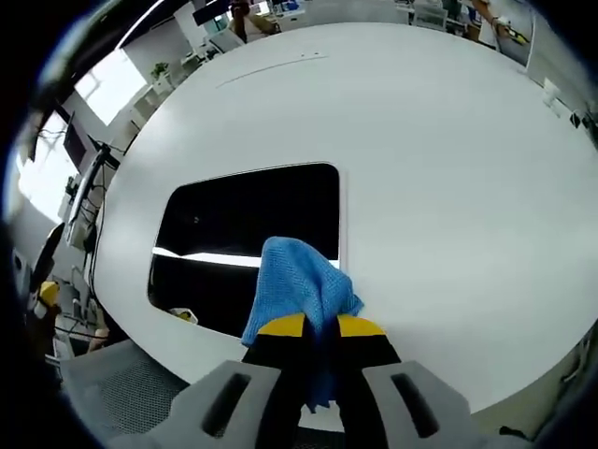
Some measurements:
> How much more distant from the viewpoint is the spot at <240, 163> than the crumpled blue cleaning cloth at <301, 281>?
9.8 centimeters
> The spot at <395, 289> or the spot at <285, 105>: which one is farther away from the camera?
the spot at <285, 105>
> Work out how far the spot at <365, 67> is from the camera's viewpoint.
26.2 centimeters
> Estimate the distance between the camera and the spot at <243, 171>.
20.1 centimeters
> Looking at this photo, what's the depth of the spot at <222, 346>?
13.7 centimeters
> what depth is the spot at <371, 238> at
14.7 centimeters
> How far off is the spot at <285, 105> from the crumpled blue cleaning cloth at <301, 281>?
24.9 centimeters
